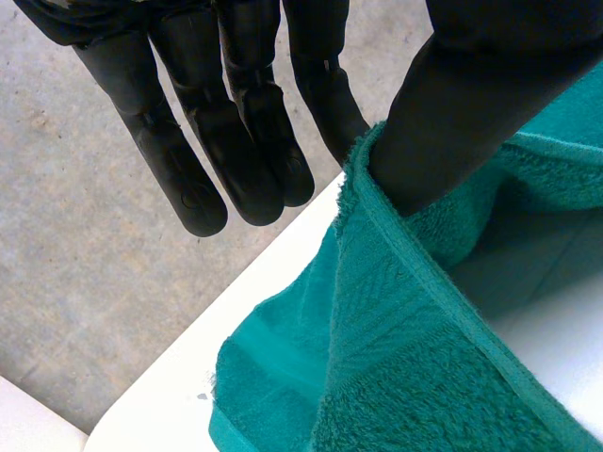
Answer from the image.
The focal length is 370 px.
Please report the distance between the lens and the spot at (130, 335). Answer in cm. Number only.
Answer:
64.1
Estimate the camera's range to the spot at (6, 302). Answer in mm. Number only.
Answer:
575
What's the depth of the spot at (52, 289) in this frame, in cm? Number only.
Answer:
59.6
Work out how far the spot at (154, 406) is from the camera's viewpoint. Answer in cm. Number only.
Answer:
48.6
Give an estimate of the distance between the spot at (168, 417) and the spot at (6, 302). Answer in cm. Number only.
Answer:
35.7
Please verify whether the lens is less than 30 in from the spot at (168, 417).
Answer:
Yes.
